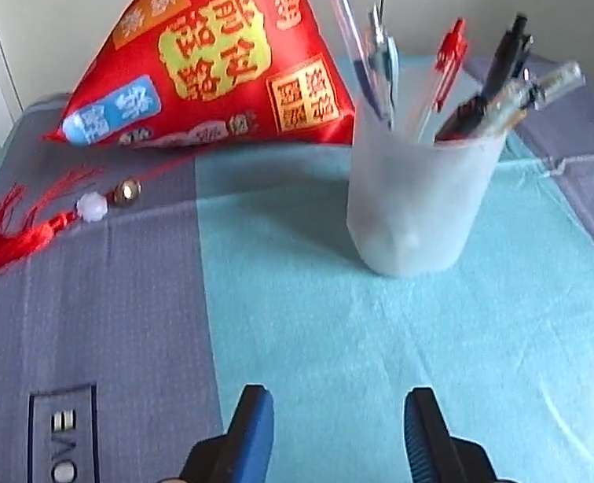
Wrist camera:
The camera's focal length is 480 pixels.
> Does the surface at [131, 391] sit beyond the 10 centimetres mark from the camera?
Yes.
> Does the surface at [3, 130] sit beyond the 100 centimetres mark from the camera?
No.
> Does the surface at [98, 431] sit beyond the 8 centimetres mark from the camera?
Yes.
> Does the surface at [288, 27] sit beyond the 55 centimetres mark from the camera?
No.
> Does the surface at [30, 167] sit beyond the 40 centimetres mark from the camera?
No.
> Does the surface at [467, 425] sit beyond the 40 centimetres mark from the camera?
No.
